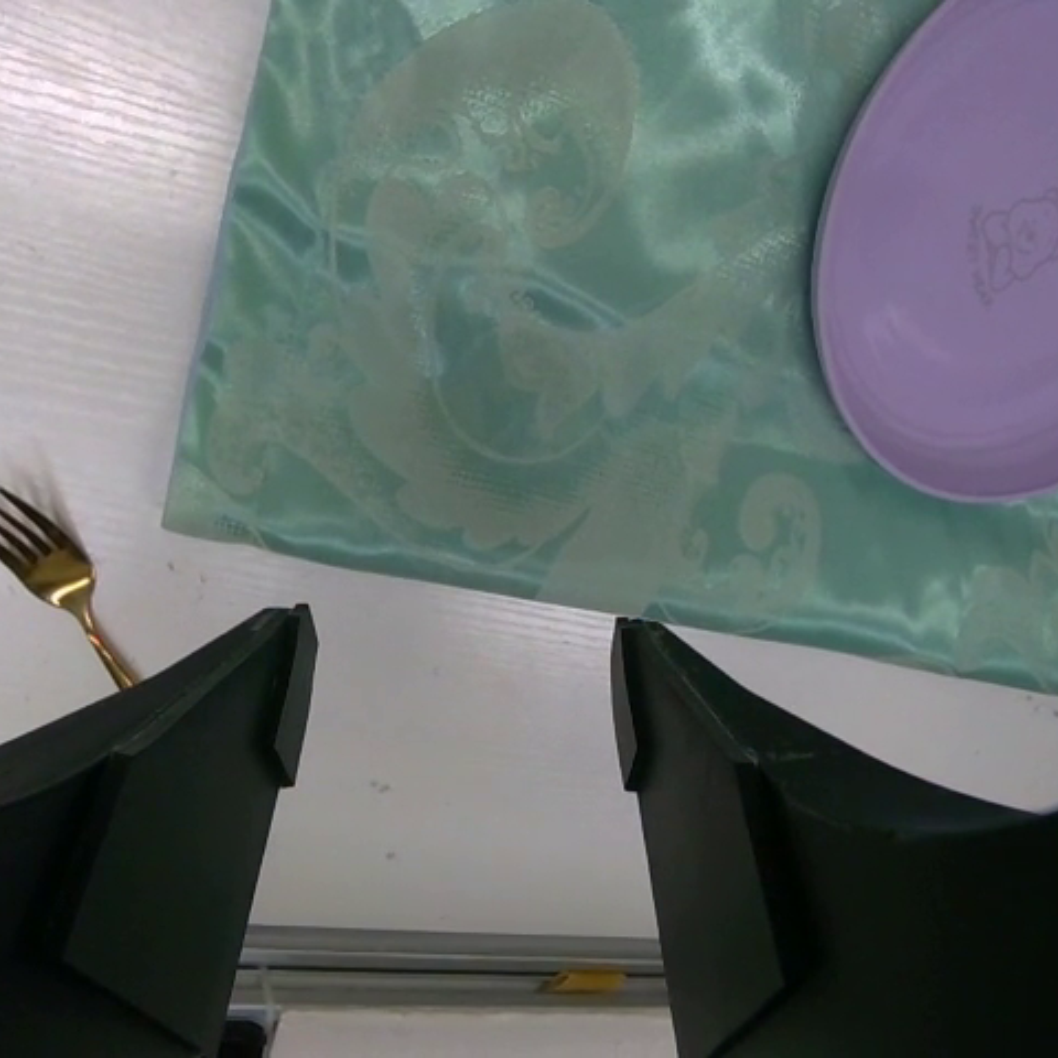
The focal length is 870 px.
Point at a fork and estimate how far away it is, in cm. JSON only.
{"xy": [29, 545], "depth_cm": 29.2}
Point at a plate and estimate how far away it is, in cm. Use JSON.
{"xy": [1008, 243], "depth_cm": 32.3}
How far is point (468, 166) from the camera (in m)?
0.272
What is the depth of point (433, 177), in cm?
27.1
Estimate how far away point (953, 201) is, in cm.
31.0
